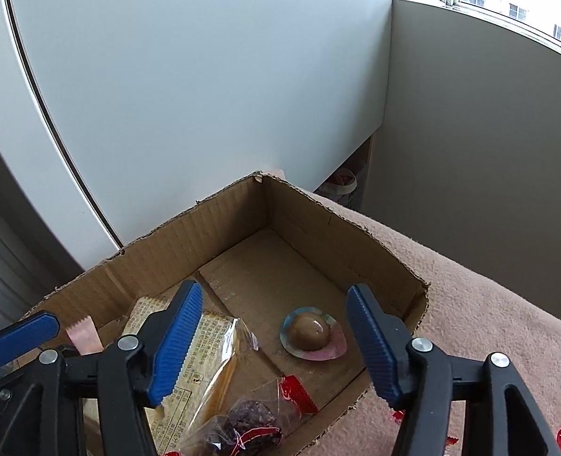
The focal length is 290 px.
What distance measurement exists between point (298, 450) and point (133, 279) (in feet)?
0.559

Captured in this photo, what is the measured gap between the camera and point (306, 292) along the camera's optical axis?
226 mm

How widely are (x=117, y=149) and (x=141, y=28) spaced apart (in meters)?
0.096

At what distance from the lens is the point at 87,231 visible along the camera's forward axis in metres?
0.191

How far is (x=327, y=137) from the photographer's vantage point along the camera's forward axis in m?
0.459

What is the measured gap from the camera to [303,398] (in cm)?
15.1

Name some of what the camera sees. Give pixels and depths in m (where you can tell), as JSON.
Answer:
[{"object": "egg-shaped snack", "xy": [310, 332], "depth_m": 0.184}, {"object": "pink blanket", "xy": [504, 339], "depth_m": 0.175}, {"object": "pale pink sachet", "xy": [83, 334]}, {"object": "wrapped cracker pack", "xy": [195, 362], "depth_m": 0.152}, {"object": "cardboard box", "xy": [308, 217], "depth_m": 0.221}]

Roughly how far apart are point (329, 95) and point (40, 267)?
19.00 inches

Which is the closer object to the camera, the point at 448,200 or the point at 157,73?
the point at 157,73

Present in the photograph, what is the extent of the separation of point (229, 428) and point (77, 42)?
0.248m

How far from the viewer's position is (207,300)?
22.4 cm

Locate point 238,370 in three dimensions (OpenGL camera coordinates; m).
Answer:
(-0.029, -0.101, -0.185)

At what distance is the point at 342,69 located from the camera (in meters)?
0.402

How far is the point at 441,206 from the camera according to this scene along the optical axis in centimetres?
67.2

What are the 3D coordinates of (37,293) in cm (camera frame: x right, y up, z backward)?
(-33.0, -9.6, -28.1)

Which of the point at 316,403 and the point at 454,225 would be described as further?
the point at 454,225

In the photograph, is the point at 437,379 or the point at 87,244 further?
the point at 87,244

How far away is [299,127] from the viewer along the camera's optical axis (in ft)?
1.252
